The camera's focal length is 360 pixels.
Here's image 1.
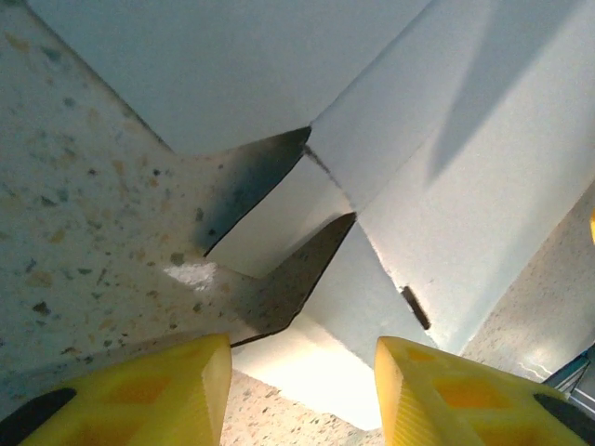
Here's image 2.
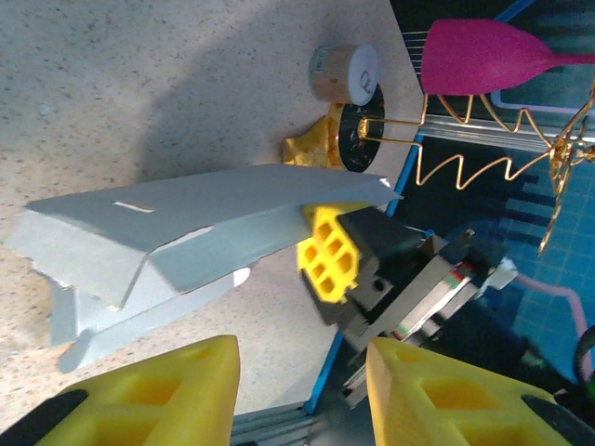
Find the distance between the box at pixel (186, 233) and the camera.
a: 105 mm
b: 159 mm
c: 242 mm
b

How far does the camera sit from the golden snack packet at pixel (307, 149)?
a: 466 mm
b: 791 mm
a

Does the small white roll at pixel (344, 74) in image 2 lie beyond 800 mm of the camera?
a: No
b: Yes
a

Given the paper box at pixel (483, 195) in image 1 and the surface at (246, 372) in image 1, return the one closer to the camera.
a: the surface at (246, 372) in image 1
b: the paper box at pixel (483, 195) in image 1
a

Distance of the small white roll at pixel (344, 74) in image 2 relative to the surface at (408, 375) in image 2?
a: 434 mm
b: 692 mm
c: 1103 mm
a

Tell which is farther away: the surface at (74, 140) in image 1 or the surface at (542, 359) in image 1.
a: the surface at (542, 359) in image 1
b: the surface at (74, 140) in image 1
a

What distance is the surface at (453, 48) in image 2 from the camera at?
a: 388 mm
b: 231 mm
a

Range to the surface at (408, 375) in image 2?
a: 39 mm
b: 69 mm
b

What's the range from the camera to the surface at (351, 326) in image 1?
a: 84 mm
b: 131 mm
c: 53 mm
b

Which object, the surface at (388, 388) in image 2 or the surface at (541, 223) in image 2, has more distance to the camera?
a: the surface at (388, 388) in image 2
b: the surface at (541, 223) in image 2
b

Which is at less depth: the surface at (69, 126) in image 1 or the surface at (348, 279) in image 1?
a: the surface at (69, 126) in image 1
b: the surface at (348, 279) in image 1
a

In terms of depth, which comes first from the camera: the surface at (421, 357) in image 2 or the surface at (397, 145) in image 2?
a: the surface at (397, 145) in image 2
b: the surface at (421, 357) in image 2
b

